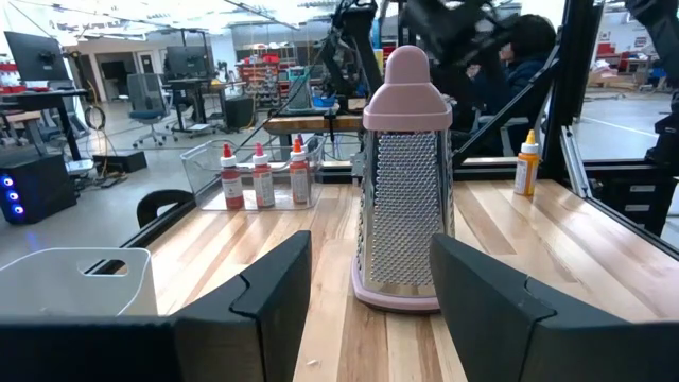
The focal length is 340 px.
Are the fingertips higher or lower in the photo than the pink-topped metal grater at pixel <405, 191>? lower
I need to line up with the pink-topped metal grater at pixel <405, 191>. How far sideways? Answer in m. 0.048 to the right
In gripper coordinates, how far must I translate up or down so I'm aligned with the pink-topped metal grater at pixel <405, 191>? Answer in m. 0.052 down
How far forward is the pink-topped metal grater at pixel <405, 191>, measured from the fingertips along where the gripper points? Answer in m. 0.208
